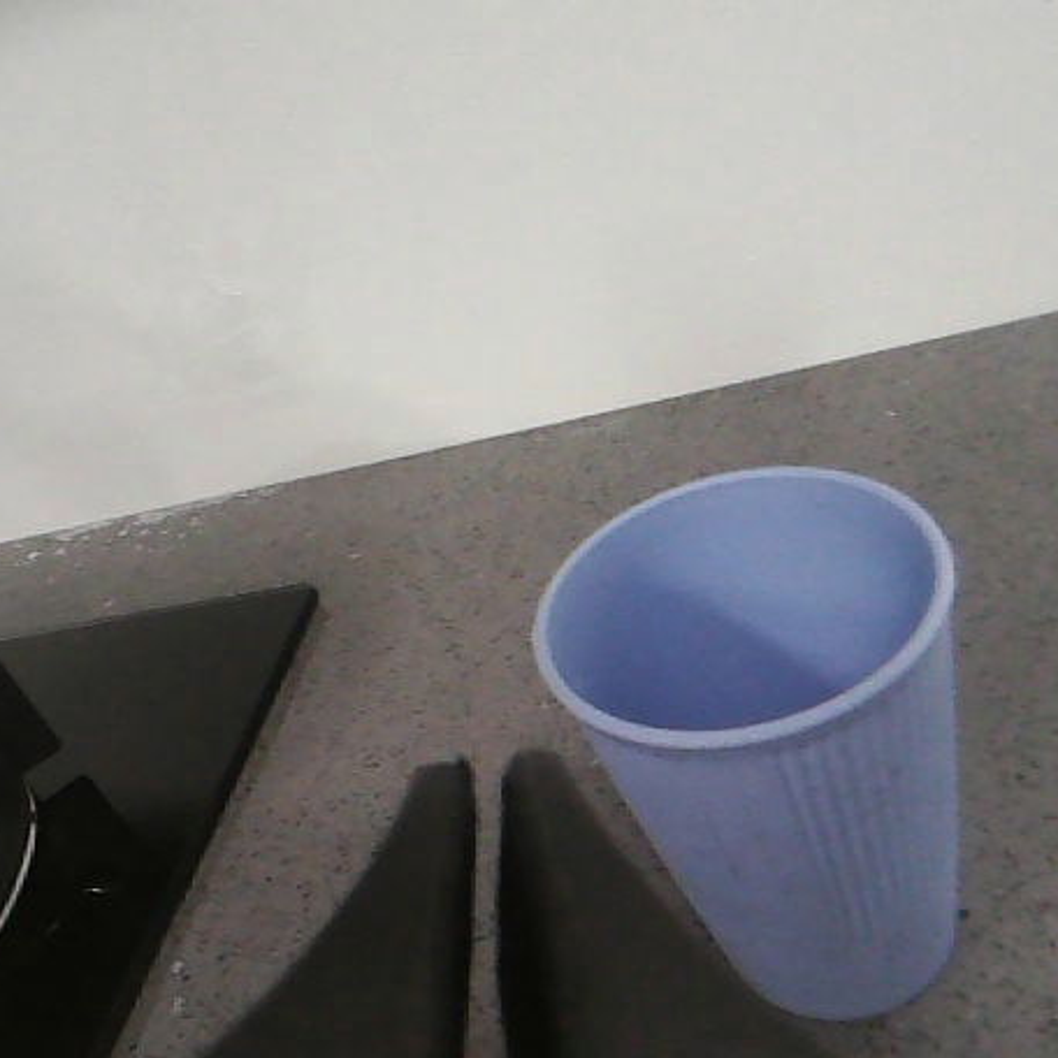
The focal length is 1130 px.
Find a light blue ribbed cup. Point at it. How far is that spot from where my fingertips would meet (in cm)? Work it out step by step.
Where the fingertips would meet: pixel (498, 841), depth ≈ 11.7 cm
Light blue ribbed cup: pixel (743, 639), depth ≈ 26.6 cm
Ahead = object depth − fingertip depth = 26.6 − 11.7 = 14.9 cm
Right of the fingertips ≈ 5.8 cm
Down from the fingertips ≈ -0.7 cm
Total distance = √(ahead² + right² + down²) = √(14.9² + 5.8² + (-0.7)²) = 16.0 cm
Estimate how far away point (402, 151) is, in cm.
46.7
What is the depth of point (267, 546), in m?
0.529
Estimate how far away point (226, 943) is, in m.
0.344
